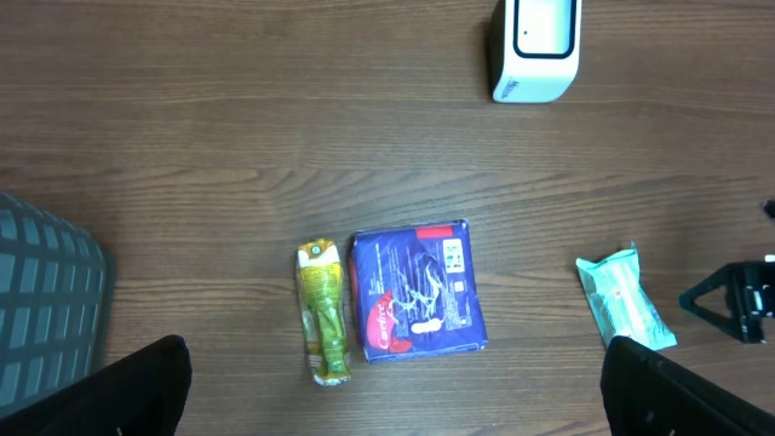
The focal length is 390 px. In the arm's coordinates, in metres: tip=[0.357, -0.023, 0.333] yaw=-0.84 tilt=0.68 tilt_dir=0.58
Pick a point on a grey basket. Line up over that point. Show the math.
Grey basket: pixel (57, 270)
Going straight down, the gripper lands at: (351, 316)
Error right in the picture ≈ -0.239 m
Error up in the picture ≈ 0.036 m
Picture right, in the arm's axes = (cos(yaw), sin(yaw)) = (cos(-0.84), sin(-0.84)) = (0.667, -0.745)
Picture up, in the arm's axes = (-sin(yaw), cos(yaw)) = (0.745, 0.667)
Move = error right × picture right + error up × picture up = -0.239 × (0.667, -0.745) + 0.036 × (0.745, 0.667) = (-0.133, 0.202) m
Target = tip + move = (0.357, -0.023) + (-0.133, 0.202) = (0.224, 0.179) m
Length of the move = √((-0.133)² + 0.202²) = 0.242 m
Lined up before the move (within 0.02 m)? 0.242 ≥ 0.02, so no
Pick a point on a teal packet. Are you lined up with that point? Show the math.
Teal packet: pixel (625, 314)
Going straight down, the gripper lands at: (351, 316)
Error right in the picture ≈ 0.294 m
Error up in the picture ≈ 0.004 m
Picture right, in the arm's axes = (cos(yaw), sin(yaw)) = (cos(-0.84), sin(-0.84)) = (0.667, -0.745)
Picture up, in the arm's axes = (-sin(yaw), cos(yaw)) = (0.745, 0.667)
Move = error right × picture right + error up × picture up = 0.294 × (0.667, -0.745) + 0.004 × (0.745, 0.667) = (0.199, -0.216) m
Target = tip + move = (0.357, -0.023) + (0.199, -0.216) = (0.556, -0.239) m
Length of the move = √(0.199² + (-0.216)²) = 0.294 m
Lined up (within 0.02 m)? 0.294 ≥ 0.02, so no
